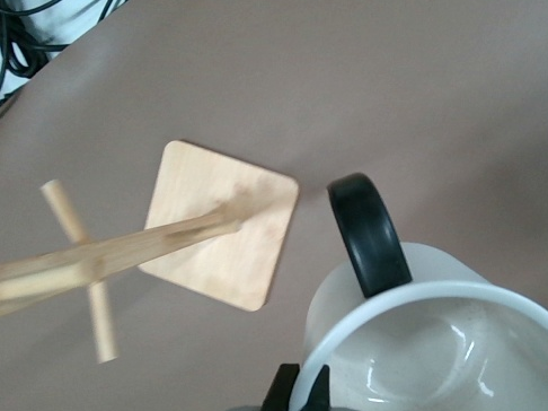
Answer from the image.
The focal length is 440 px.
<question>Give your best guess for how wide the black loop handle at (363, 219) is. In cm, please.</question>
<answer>1.5 centimeters</answer>
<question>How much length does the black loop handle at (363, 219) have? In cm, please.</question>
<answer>3.7 centimeters</answer>
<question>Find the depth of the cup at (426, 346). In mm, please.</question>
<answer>214 millimeters</answer>
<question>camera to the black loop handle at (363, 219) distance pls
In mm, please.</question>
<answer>133 millimeters</answer>
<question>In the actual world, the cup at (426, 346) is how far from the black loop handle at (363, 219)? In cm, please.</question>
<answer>10.6 centimeters</answer>
